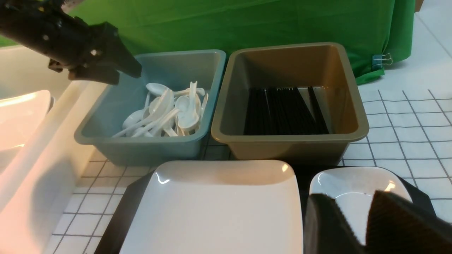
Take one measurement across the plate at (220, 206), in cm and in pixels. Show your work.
Actual span ≈ 24.3 cm
Opposite edges: (138, 207), (300, 207)
Apparent span = 300 - 138 = 162 px
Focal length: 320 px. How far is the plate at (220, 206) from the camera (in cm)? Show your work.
Distance from the camera = focal length * actual span / apparent span = 320 * 24.3 / 162 = 48.0 cm
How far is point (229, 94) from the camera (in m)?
0.583
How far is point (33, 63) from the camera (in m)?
0.747
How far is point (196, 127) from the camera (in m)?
0.588
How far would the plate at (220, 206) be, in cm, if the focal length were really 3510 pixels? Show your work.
Distance from the camera = focal length * actual span / apparent span = 3510 * 24.3 / 162 = 526.5 cm
